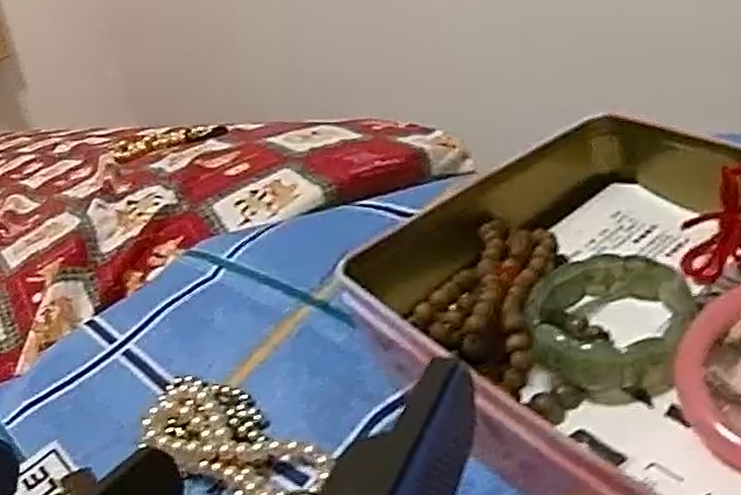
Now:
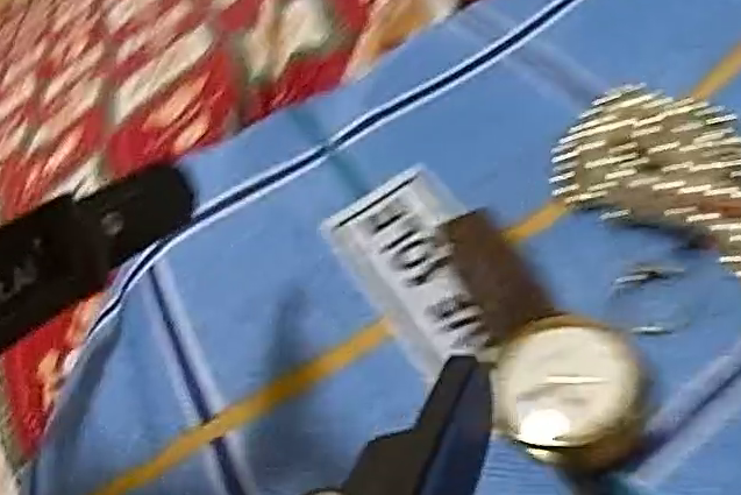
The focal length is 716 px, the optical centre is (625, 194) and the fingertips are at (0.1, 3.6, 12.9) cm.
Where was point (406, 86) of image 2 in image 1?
[52, 381]
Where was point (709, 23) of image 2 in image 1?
[252, 322]
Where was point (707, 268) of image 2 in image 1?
out of view
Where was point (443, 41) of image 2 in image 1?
[78, 345]
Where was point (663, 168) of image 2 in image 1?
[198, 434]
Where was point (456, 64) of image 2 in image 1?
[85, 363]
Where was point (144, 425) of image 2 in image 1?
out of view
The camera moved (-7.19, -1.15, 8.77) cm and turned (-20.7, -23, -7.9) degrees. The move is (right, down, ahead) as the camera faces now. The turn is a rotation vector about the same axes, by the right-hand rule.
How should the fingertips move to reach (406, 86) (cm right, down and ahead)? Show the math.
Match in image 1: (52, 381)
Lens distortion: too large to triangulate
Estimated depth ≈ 25.8 cm
Right of the camera ≈ -8.2 cm
Down from the camera ≈ -4.1 cm
From the fingertips = (right, down, depth) - fingertips = (-8.2, -4.1, 25.8) - (0.1, 3.6, 12.9) = (-8.3, -7.7, 12.9) cm
Between the fingers? no
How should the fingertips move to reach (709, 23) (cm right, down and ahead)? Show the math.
Match in image 1: (252, 322)
Lens distortion: too large to triangulate
Estimated depth ≈ 24.9 cm
Right of the camera ≈ 3.0 cm
Down from the camera ≈ -6.1 cm
From the fingertips = (right, down, depth) - fingertips = (3.0, -6.1, 24.9) - (0.1, 3.6, 12.9) = (2.9, -9.7, 12.0) cm
Between the fingers? no
